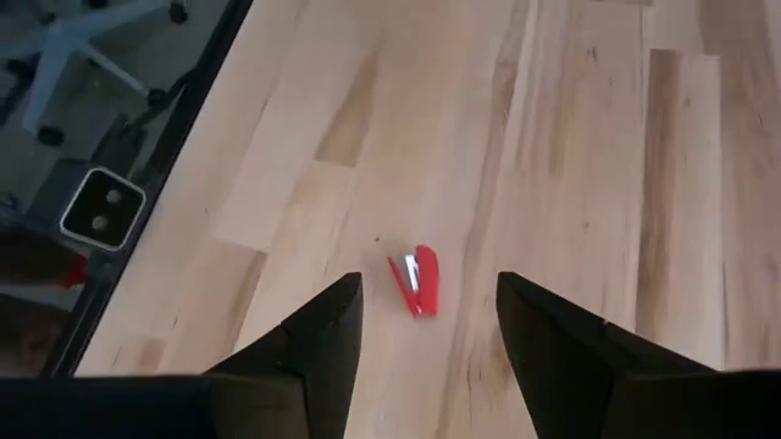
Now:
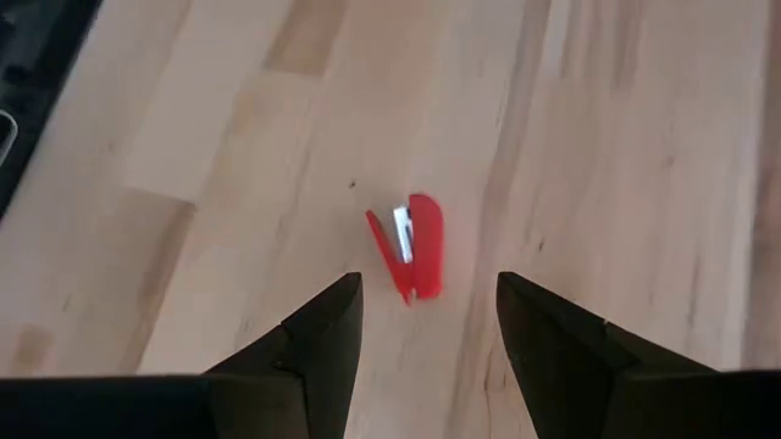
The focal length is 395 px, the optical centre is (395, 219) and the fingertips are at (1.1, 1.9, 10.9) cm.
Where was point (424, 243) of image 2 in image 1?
[426, 279]
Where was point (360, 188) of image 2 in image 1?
[383, 241]
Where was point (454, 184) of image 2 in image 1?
[446, 240]
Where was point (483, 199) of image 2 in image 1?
[465, 251]
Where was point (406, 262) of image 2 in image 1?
[415, 292]
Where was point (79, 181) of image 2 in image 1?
[184, 235]
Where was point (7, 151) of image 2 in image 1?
[139, 213]
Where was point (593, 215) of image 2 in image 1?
[537, 262]
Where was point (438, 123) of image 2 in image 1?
[435, 198]
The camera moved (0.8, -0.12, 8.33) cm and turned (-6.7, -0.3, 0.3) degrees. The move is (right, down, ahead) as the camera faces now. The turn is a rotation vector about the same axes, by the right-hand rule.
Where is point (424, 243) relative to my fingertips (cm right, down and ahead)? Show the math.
Same point in image 1: (426, 279)
Lens distortion: small
With the camera's turn undone = (426, 279) rotated by (6.7, 0.3, -0.3) degrees = (428, 232)
Disparity in y = 232 - 243 = -11 px
Pixels from centre = 232 - 219 = 13 px
Depth = (focal length × move down - pixels from centre × move ahead) / disparity = (395 × (-0.12) - 13 × 8.33) / (-11) = (-47.4 - 108.29) / (-11) = -155.69 / (-11) = 14.2 cm
Right of the camera = (x - centre x) × depth / focal length = (424 - 395) × 14.2 / 395 = 1.0 cm
Down from the camera = (y - centre y) × depth / focal length = (243 - 219) × 14.2 / 395 = 0.9 cm
Offset = (right, down, depth) - fingertips = (1.0, 0.9, 14.2) - (1.1, 1.9, 10.9) = (-0.1, -1.0, 3.3) cm
Is that point where the fingertips would close? no
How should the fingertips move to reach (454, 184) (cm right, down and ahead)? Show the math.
Same point in image 1: (446, 240)
Lens distortion: small
With the camera's turn undone = (446, 240) rotated by (6.7, 0.3, -0.3) degrees = (448, 193)
Disparity in y = 193 - 184 = 9 px, too small to triangulate
Depth ≈ 16.9 cm
Right of the camera = (x - centre x) × depth / focal length = (454 - 395) × 16.9 / 395 = 2.5 cm
Down from the camera = (y - centre y) × depth / focal length = (184 - 219) × 16.9 / 395 = -1.5 cm
Offset = (right, down, depth) - fingertips = (2.5, -1.5, 16.9) - (1.1, 1.9, 10.9) = (1.4, -3.4, 6.0) cm
Is that point where the fingertips would close? no
